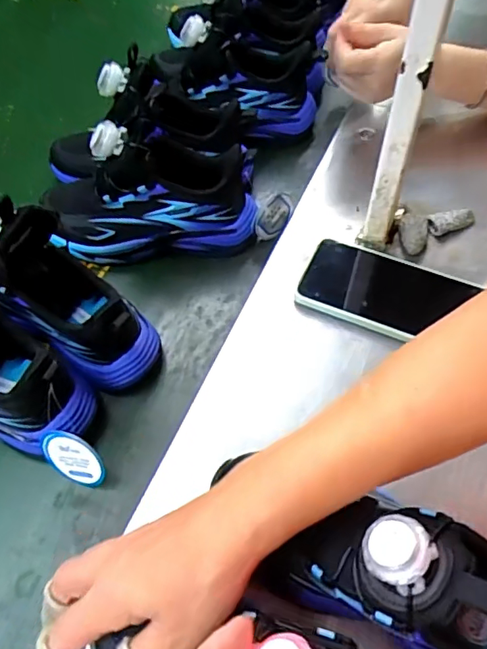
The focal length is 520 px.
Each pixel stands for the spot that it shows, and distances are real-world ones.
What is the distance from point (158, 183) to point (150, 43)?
1.472 ft

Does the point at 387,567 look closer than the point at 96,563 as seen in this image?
Yes

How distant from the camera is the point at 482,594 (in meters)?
0.223

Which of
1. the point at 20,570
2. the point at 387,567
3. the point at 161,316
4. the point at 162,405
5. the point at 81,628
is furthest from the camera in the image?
the point at 161,316

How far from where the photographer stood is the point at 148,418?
423 mm

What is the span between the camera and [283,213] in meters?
0.514

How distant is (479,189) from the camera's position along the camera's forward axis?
534 millimetres

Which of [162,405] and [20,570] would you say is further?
[162,405]

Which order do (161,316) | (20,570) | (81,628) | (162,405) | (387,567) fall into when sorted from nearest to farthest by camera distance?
(387,567)
(81,628)
(20,570)
(162,405)
(161,316)

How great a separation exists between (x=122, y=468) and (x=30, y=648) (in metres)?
0.126

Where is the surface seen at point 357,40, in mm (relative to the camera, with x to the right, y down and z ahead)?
(109, -272, 495)

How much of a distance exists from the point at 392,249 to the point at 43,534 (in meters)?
0.381

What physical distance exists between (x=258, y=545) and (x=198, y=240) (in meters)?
0.319

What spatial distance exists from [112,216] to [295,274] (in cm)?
18.1

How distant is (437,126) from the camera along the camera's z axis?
0.596m

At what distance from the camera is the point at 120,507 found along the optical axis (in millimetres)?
383

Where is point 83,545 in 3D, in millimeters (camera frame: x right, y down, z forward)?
(-113, 156, 365)

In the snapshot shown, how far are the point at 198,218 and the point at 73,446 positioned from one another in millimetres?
230

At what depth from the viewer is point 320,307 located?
0.438 metres

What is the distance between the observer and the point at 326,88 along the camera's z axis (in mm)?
628

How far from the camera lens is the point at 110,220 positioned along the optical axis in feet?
1.594

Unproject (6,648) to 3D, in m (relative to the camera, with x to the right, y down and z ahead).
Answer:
(-0.154, 0.210, 0.334)
